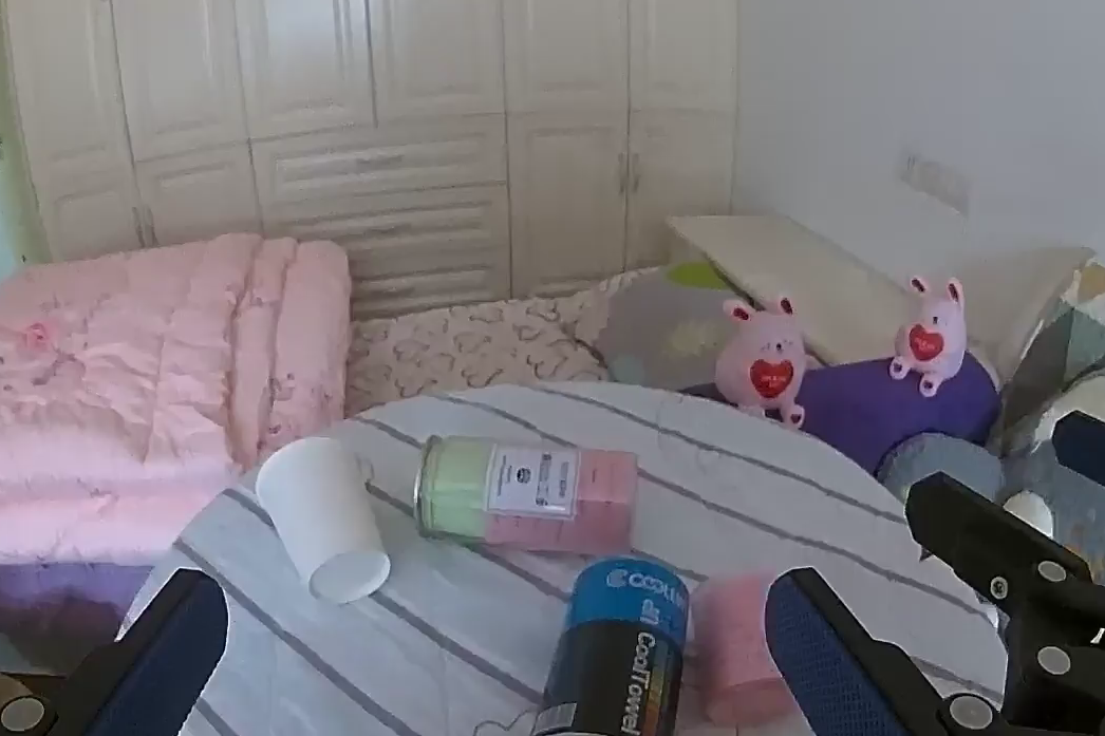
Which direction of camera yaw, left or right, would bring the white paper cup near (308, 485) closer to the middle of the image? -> Left.
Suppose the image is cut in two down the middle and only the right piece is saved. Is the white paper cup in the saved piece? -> No.
